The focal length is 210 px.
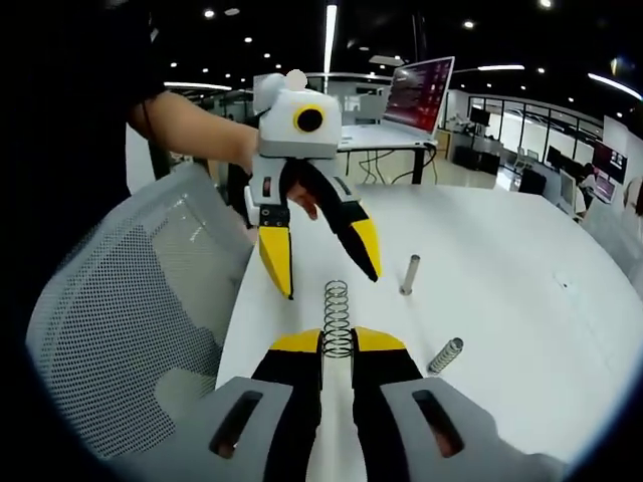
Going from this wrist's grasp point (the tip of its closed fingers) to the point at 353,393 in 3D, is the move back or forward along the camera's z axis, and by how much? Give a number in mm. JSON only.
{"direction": "forward", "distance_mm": 33}

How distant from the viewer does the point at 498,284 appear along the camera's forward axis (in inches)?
10.14

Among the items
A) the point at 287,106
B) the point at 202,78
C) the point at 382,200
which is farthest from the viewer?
the point at 202,78

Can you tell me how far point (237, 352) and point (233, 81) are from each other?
6.490m

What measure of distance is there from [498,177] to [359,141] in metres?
5.545

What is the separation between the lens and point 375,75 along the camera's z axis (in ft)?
14.559

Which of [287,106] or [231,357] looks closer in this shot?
[287,106]

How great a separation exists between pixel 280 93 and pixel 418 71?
22.39 inches

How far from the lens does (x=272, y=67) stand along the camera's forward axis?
4.220 m

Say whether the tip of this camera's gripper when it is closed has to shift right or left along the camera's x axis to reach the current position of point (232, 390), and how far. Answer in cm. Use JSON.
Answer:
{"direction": "left", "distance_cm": 3.6}

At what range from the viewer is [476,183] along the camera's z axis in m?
3.310

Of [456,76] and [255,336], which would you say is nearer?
[255,336]

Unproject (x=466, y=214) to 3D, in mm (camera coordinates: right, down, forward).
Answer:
(345, -56, 459)

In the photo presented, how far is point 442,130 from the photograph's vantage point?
4167 millimetres

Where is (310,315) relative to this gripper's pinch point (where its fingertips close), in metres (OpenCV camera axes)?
(-0.027, 0.032, 0.114)

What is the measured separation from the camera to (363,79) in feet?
14.814

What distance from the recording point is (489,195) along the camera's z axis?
1.924 feet

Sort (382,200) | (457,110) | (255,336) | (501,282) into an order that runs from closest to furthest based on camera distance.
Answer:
1. (255,336)
2. (501,282)
3. (382,200)
4. (457,110)

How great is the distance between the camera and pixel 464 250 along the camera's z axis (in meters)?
0.336

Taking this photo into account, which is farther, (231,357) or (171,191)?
(171,191)

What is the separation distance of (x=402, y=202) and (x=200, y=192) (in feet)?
1.456

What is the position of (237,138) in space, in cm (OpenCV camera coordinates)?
(-11.9, -12.7, 23.6)

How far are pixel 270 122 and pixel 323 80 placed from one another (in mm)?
6070

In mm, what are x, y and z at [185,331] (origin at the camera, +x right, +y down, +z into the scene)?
(-163, 108, 182)

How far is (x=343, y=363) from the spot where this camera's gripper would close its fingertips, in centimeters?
9.1

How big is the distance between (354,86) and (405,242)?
5.822 metres

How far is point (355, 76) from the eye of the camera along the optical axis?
4.474 meters
